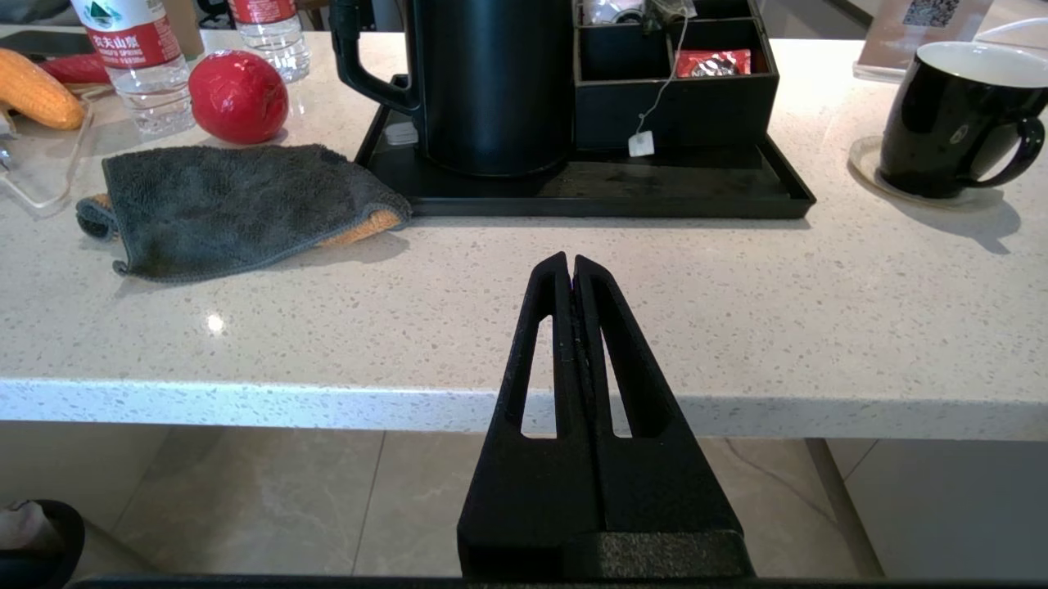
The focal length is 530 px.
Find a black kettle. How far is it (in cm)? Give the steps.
Position in the image: (491, 82)
Endpoints: (353, 89), (574, 89)
Size in pixels = 574 - 353 = 221 px
True size ≈ 17.3 cm
Distance from the camera = focal length * true size / size in pixels = 530 * 17.3 / 221 = 41.5 cm
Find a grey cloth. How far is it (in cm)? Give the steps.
Position in the image: (238, 205)
Endpoints: (78, 224), (401, 194)
Size in pixels = sqrt((401 - 78)^2 + (224 - 194)^2) = 324 px
True size ≈ 23.5 cm
Distance from the camera = focal length * true size / size in pixels = 530 * 23.5 / 324 = 38.4 cm
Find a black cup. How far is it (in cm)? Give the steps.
Position in the image: (954, 115)
Endpoints: (951, 198), (983, 41)
Size in pixels = sqrt((983 - 951)^2 + (198 - 41)^2) = 160 px
True size ≈ 11.6 cm
Distance from the camera = focal length * true size / size in pixels = 530 * 11.6 / 160 = 38.4 cm
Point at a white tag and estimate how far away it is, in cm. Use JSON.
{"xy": [641, 145], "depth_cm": 45.4}
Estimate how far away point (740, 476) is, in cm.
115.9
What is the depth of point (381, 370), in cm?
29.8
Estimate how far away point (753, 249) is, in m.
0.36
